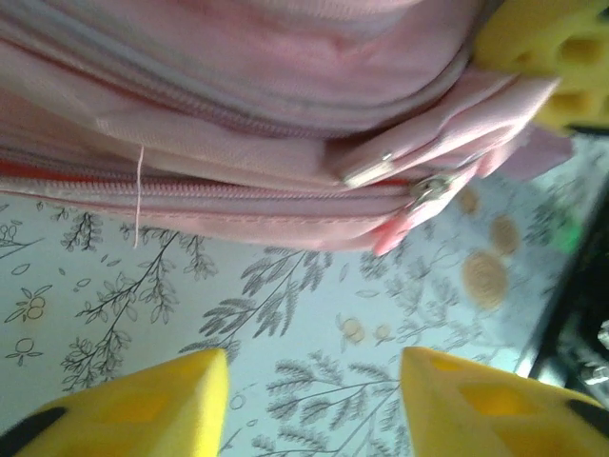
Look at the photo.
Q1. Pick right or left: which way should the small metal zip slider at (430, 189) move to be centred horizontally in this photo?
[a] left [b] right
A1. [a]

Q2. Is the bag at (320, 124) sitting left or right of the small metal zip slider at (430, 189) in the photo?
[a] right [b] left
A2. [b]

Q3. Does pushing the gripper 5 cm ahead make its fingertips overshoot the small metal zip slider at (430, 189)?
[a] Yes [b] No
A3. [a]

